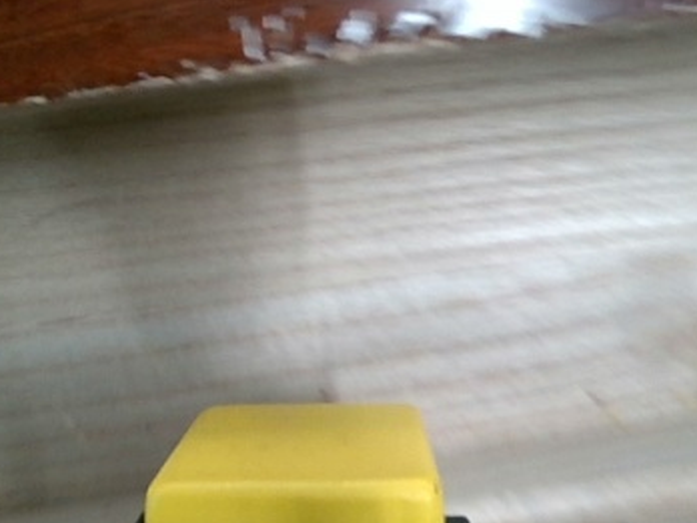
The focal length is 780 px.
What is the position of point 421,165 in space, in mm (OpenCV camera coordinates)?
(22, -28, 229)

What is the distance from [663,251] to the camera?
236 mm

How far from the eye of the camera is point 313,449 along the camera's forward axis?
14.6cm

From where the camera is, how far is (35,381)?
0.231m

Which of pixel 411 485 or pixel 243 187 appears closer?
pixel 411 485

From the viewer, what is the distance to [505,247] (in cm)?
23.3

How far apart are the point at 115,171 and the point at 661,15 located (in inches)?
5.92

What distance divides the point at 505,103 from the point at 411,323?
2.80 inches

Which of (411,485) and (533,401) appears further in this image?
(533,401)

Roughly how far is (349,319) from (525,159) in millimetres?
71

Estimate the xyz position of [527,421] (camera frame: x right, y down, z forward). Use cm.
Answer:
(5.6, 5.0, 23.9)

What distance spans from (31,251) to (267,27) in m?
0.120

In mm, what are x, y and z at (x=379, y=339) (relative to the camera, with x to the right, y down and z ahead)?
(9, 24, 234)

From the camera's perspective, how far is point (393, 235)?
0.758 ft

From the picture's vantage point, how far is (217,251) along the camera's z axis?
0.229m

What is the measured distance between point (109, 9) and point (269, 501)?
92 mm

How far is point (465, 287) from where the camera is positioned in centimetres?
23.4

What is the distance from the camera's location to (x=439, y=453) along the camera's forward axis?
0.235 meters

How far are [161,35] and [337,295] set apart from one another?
108mm

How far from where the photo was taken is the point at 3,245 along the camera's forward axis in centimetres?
22.6
